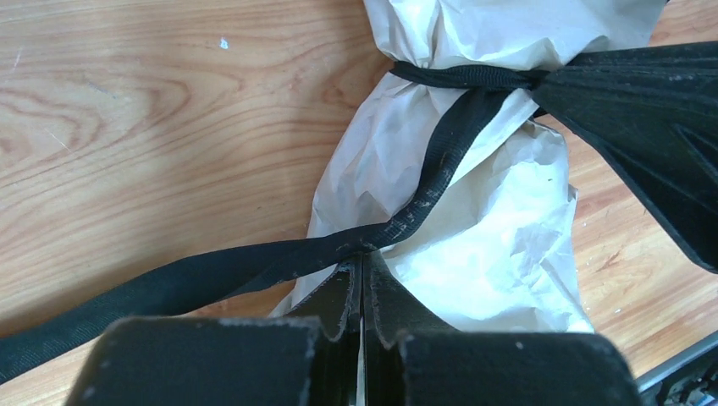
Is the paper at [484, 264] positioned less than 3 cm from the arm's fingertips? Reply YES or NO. NO
